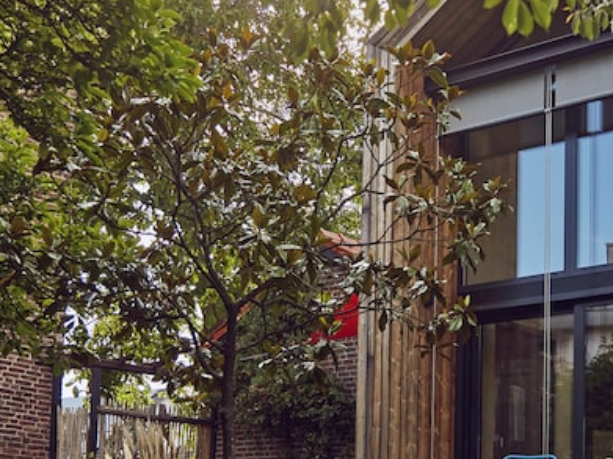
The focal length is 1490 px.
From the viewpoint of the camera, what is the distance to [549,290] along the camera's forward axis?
38.0ft

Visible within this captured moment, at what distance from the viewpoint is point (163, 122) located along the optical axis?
8.52 meters

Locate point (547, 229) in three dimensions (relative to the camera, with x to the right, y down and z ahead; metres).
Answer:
(1.93, 0.00, 11.81)

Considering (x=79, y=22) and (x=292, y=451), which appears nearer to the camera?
(x=79, y=22)

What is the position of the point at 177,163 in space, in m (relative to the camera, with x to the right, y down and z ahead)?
(-0.72, -0.37, 8.57)

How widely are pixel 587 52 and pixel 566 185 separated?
1068mm

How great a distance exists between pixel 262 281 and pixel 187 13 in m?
7.08

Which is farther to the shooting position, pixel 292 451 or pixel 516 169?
pixel 292 451

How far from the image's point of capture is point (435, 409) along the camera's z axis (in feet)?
39.8

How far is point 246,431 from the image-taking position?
1689 cm

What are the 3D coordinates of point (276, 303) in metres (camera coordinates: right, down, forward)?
(-0.18, 0.45, 9.13)

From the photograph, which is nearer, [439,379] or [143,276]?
[143,276]

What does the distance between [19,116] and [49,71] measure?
420mm

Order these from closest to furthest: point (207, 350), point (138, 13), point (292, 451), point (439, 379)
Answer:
point (138, 13)
point (207, 350)
point (439, 379)
point (292, 451)

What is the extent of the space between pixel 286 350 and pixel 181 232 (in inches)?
40.8

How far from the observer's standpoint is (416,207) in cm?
879

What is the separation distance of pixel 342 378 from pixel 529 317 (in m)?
4.74

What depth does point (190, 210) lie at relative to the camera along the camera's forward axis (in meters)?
9.16

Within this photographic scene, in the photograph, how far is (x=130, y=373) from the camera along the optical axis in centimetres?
1764

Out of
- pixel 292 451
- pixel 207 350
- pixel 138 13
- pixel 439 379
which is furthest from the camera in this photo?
pixel 292 451

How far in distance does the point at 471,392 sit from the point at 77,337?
4.36 m

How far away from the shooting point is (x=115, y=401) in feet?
62.5

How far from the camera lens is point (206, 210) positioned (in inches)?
345
